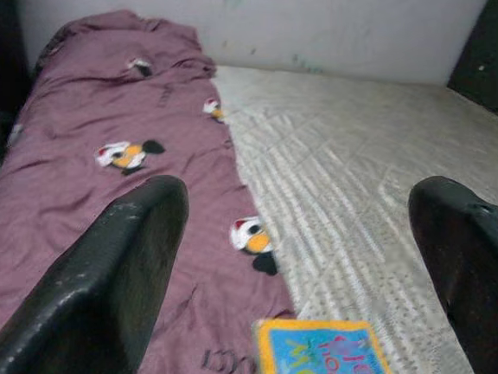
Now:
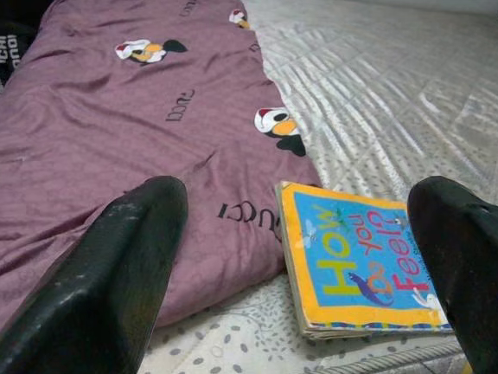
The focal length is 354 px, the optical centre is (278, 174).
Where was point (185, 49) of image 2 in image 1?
[163, 150]
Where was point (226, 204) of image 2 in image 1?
[208, 350]
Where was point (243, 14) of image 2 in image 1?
[216, 102]
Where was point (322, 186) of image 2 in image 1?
[293, 309]
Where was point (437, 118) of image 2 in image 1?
[394, 213]
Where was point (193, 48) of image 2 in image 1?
[170, 147]
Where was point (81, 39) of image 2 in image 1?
[62, 144]
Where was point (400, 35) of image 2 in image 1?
[361, 114]
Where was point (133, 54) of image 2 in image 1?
[114, 159]
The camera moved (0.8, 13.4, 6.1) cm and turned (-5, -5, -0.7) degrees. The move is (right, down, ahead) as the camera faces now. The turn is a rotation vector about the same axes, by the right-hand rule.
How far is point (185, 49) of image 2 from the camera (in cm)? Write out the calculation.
Same point in image 1: (163, 150)
Lens distortion: small
Without the rotation = (163, 150) rotated by (5, 5, 0.7) degrees = (196, 118)
Shift in y = 118 - 49 = 69 px
Pixels from centre = 118 - 174 = -56 px
Depth = (focal length × move down - pixels from centre × move ahead) / shift = (354 × 13.4 - (-56) × 6.1) / 69 = (4743.6 - (-341.6)) / 69 = 5085.2 / 69 = 73.7 cm
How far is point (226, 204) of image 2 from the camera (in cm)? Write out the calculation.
Same point in image 1: (208, 350)
Lens distortion: small
Without the rotation = (208, 350) rotated by (5, 5, 0.7) degrees = (240, 310)
Shift in y = 310 - 204 = 106 px
Pixels from centre = 310 - 174 = 136 px
Depth = (focal length × move down - pixels from centre × move ahead) / shift = (354 × 13.4 - 136 × 6.1) / 106 = (4743.6 - 829.6) / 106 = 3914 / 106 = 36.9 cm
